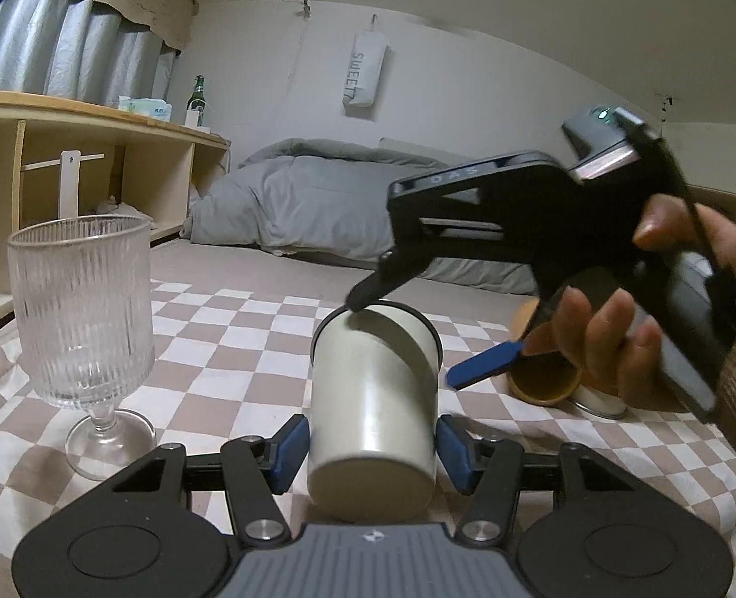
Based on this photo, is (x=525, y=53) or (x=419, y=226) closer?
(x=419, y=226)

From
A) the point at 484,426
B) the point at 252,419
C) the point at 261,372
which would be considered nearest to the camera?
the point at 252,419

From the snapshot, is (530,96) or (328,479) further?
(530,96)

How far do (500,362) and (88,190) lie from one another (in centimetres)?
107.4

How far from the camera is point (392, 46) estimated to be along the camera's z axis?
46.58 inches

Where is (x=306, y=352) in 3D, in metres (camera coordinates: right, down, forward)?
(-0.054, 0.046, 0.314)

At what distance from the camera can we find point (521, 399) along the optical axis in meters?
0.289

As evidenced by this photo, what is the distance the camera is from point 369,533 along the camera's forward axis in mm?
57

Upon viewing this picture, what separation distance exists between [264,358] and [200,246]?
0.731 m

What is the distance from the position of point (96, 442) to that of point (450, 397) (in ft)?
0.833

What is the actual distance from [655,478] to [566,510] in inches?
9.79

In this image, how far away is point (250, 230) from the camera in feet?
3.086

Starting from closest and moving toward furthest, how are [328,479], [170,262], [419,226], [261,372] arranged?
[328,479] → [419,226] → [261,372] → [170,262]

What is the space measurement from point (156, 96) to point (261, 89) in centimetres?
42.3

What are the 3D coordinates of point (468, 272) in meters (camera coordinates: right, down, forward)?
(0.292, -0.079, 1.042)

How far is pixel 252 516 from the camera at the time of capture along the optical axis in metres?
0.062

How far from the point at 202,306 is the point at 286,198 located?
66.1 cm

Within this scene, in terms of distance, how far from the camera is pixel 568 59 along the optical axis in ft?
3.813

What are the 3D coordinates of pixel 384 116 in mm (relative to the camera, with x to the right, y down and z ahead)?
(59, -696, 1277)

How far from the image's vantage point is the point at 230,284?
664 mm

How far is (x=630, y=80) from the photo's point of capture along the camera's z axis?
108.4 cm

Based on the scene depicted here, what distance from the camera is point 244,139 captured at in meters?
1.252

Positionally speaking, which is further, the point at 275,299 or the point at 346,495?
the point at 275,299
